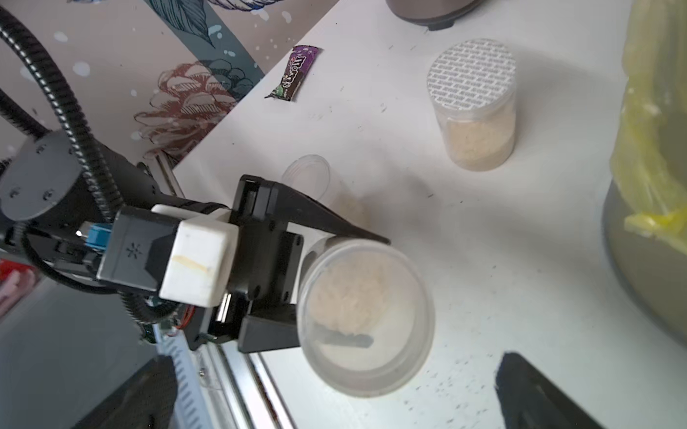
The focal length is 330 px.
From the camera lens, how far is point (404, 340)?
13.3cm

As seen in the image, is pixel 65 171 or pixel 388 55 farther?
pixel 388 55

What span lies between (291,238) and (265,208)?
0.048 meters

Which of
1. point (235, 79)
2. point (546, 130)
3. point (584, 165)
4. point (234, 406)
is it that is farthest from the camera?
point (235, 79)

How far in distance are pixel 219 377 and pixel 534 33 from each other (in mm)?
610

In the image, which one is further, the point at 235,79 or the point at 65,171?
the point at 235,79

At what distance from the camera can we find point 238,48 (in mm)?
662

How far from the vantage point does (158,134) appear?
67.0 centimetres

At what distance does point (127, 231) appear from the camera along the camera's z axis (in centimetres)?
13.2

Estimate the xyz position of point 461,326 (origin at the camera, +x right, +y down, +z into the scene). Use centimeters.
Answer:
(12.3, 10.7, 35.7)

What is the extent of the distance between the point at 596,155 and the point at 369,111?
29.4 centimetres

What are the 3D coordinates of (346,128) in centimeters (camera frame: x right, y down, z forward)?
(0.4, -12.9, 51.5)

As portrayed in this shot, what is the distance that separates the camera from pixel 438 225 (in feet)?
1.323

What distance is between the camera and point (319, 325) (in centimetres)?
13.3

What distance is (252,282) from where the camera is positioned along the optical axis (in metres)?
0.209

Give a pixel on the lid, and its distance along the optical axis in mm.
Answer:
(366, 315), 134 mm

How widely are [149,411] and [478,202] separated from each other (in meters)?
0.377

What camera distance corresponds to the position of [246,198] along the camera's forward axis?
8.63 inches
